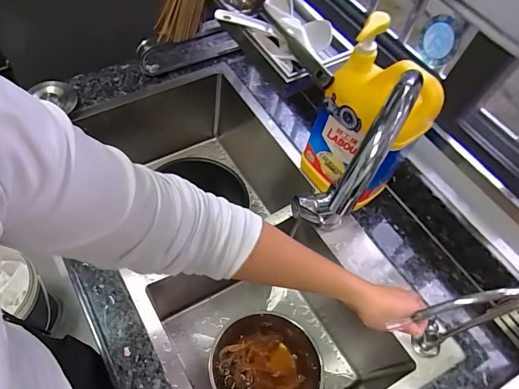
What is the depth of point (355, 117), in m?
0.522
